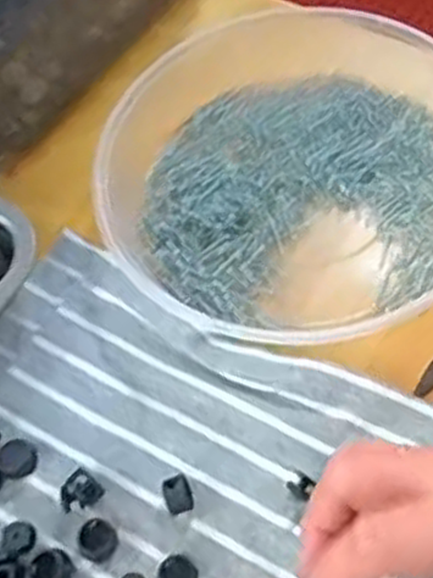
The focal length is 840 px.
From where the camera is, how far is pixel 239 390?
43.2cm

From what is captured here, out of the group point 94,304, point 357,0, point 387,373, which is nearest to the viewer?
point 387,373

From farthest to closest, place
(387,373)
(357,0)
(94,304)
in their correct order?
(357,0)
(94,304)
(387,373)

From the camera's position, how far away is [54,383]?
1.480ft

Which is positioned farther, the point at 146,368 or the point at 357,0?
the point at 357,0

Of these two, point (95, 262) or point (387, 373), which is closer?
point (387, 373)

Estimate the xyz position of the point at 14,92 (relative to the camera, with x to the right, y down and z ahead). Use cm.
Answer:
(-12.3, -12.1, 52.1)

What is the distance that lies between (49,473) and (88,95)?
0.251 meters

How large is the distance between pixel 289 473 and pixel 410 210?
0.535 feet

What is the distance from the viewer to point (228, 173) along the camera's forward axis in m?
0.486

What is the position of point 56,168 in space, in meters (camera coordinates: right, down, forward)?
(-0.104, -0.080, 0.564)

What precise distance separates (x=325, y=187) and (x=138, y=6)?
18.3 cm

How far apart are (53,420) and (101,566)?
0.253ft

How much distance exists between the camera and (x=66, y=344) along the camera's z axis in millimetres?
461

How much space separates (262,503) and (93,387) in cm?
10.6

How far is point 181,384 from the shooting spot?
439mm

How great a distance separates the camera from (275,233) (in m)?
0.470

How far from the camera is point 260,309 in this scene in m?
0.453

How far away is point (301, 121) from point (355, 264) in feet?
0.335

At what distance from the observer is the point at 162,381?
44.2 cm

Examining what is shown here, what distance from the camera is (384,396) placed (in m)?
0.417

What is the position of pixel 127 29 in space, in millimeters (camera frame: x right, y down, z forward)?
(-58, -170, 545)

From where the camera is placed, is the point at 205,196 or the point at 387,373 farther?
the point at 205,196
